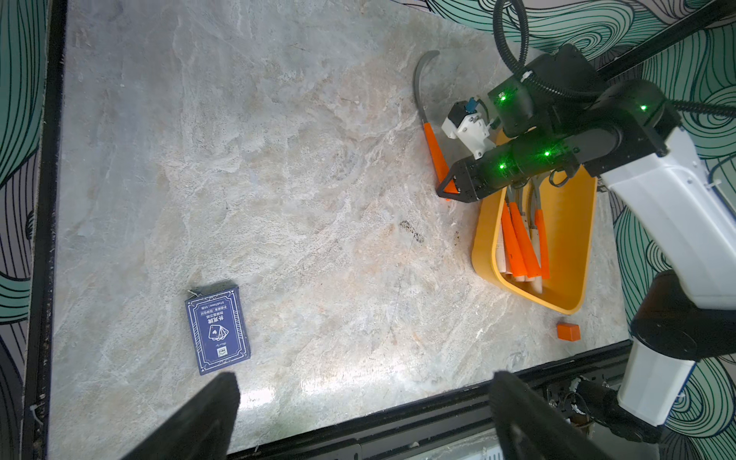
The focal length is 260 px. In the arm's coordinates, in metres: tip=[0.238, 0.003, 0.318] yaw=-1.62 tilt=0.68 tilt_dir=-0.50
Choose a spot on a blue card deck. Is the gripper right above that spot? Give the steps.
Blue card deck: pixel (217, 331)
Spot straight below the gripper: (294, 298)
Offset right in the image: about -0.098 m
Offset up in the image: about -0.033 m
Image right, in the arm's axes = (cos(yaw), sin(yaw)) = (cos(-1.62), sin(-1.62)) = (-0.049, -0.999)
Image up, in the arm's axes = (-sin(yaw), cos(yaw)) = (0.999, -0.049)
Move = offset right * image right + offset up * image up = -0.098 * (-0.049, -0.999) + (-0.033) * (0.999, -0.049) = (-0.028, 0.100) m
New position = tip + move = (0.238, 0.003) + (-0.028, 0.100) = (0.210, 0.103) m
Distance to move = sqrt((-0.028)^2 + 0.100^2) = 0.104 m
Lined up (within 0.02 m)? 0.104 >= 0.02, so no
